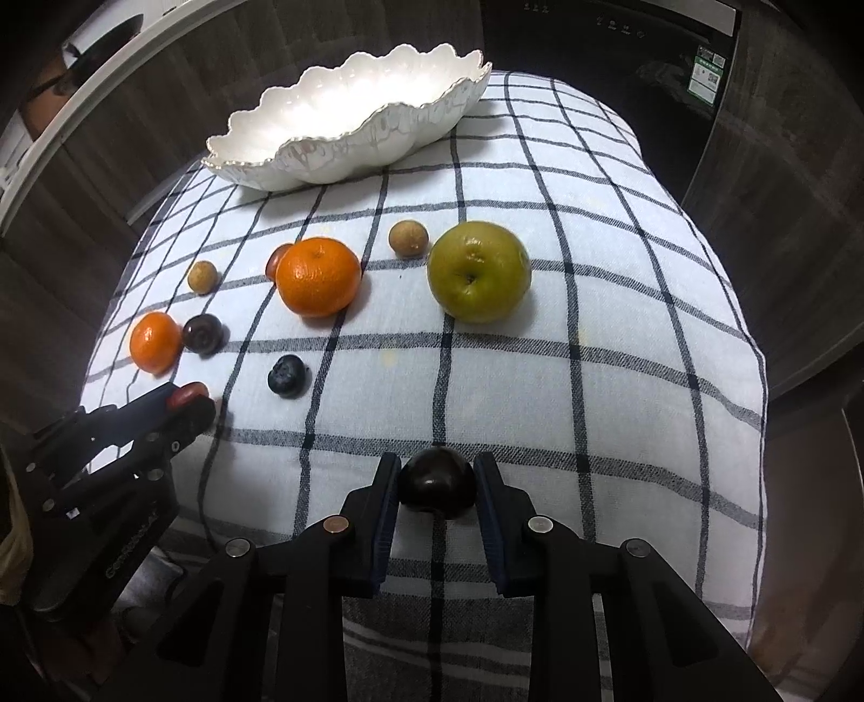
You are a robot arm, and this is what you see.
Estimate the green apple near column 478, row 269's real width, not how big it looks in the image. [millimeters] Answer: Approximately 46 mm
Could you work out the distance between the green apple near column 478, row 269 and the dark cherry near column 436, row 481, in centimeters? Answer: Approximately 8.5 cm
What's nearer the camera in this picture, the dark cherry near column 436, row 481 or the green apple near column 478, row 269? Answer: The dark cherry
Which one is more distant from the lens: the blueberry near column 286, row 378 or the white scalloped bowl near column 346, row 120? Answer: The white scalloped bowl
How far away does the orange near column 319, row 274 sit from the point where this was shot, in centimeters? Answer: Approximately 15.4 cm
